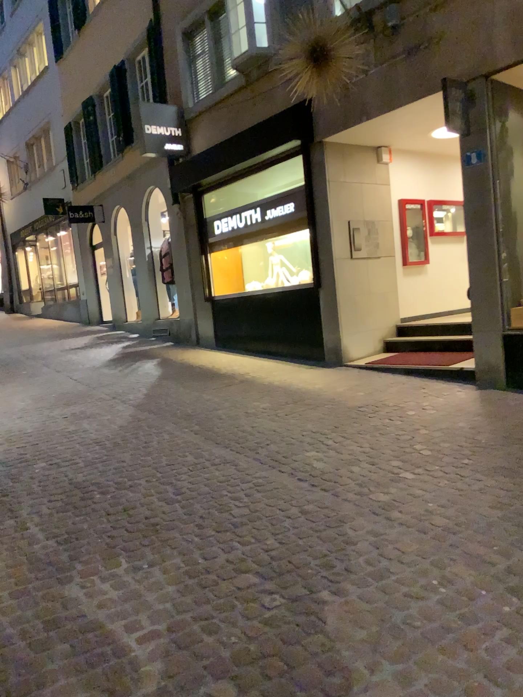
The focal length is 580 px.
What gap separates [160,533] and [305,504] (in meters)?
0.87

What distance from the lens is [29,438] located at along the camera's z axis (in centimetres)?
498

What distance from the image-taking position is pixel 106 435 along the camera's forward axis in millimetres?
4969

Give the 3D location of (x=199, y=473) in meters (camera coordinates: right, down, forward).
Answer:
(-0.43, 0.93, 4.01)

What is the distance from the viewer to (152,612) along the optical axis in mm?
2395

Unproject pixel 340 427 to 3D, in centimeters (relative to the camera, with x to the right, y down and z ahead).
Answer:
(68, 73, 487)

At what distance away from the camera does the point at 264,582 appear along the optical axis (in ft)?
8.46

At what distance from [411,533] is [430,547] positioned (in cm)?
16

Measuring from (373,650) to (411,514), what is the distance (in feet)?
3.93

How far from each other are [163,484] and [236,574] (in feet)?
4.24

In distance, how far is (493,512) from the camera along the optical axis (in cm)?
318

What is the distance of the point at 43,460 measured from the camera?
440 centimetres

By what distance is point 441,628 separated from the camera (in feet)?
7.30

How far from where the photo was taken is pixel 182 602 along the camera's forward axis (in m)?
2.46

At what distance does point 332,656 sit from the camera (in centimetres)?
209

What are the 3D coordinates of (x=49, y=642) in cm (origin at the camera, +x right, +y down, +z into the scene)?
(-82, 117, 222)
